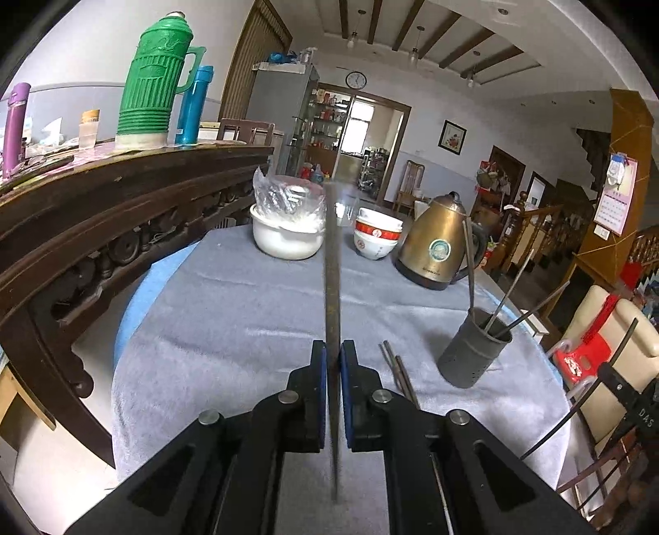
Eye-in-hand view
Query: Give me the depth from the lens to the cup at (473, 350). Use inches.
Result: 11.3 in
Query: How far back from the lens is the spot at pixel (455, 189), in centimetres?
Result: 420.1 cm
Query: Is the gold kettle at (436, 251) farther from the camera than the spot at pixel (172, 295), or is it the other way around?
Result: the gold kettle at (436, 251)
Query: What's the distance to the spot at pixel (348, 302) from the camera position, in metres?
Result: 0.441 m
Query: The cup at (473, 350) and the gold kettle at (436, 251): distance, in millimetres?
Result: 296 mm
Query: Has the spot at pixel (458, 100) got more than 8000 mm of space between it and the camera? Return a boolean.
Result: false
